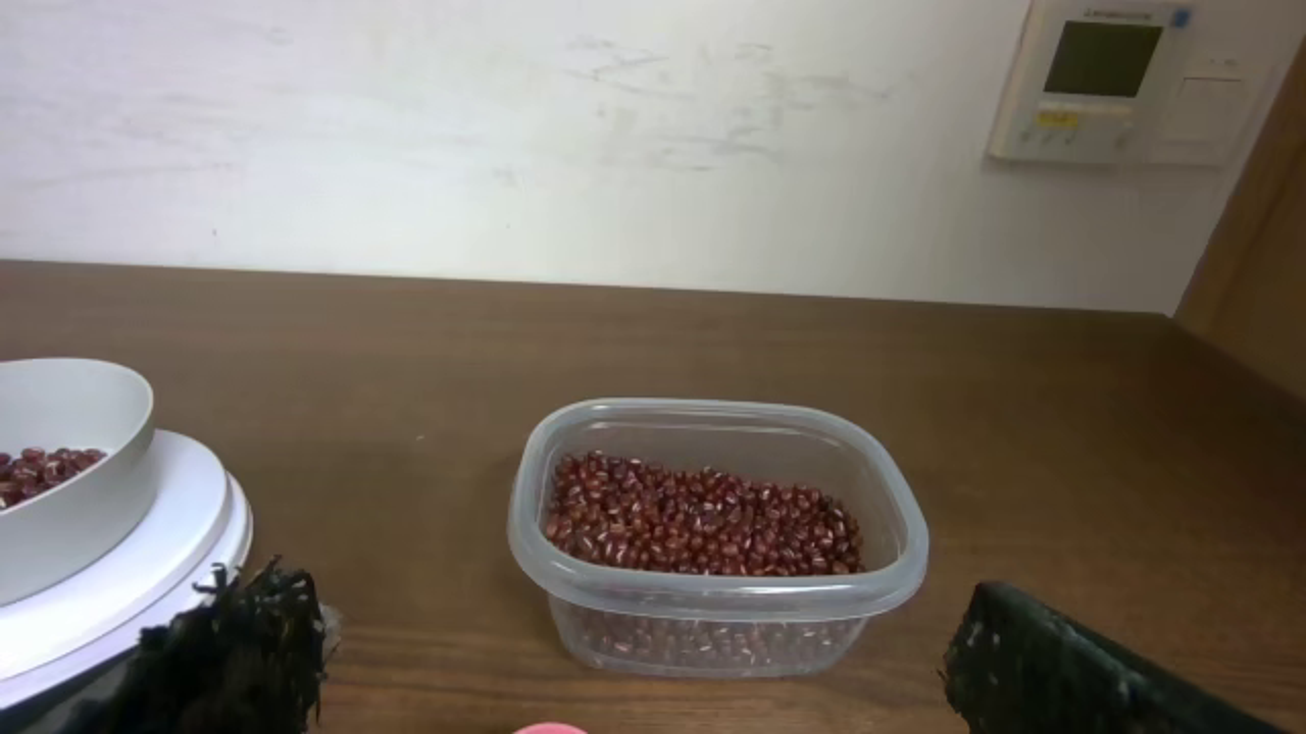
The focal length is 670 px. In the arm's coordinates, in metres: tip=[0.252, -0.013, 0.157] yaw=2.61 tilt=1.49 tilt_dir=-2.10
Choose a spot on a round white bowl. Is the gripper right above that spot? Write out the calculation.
Round white bowl: pixel (74, 400)
Where the gripper would land: below the picture
Error right in the picture ≈ -0.258 m
Error up in the picture ≈ 0.184 m
Picture right, in the arm's axes = (cos(yaw), sin(yaw)) = (cos(2.61), sin(2.61)) = (-0.862, 0.507)
Picture up, in the arm's axes = (-sin(yaw), cos(yaw)) = (-0.507, -0.862)
Move = error right · picture right + error up · picture up = -0.258 · (-0.862, 0.507) + 0.184 · (-0.507, -0.862) = (0.129, -0.289) m
Target = tip + move = (0.252, -0.013) + (0.129, -0.289) = (0.381, -0.302) m
Distance to move = √(0.129² + (-0.289)²) = 0.316 m
Lined up (within 0.02 m)? 0.316 ≥ 0.02, so no
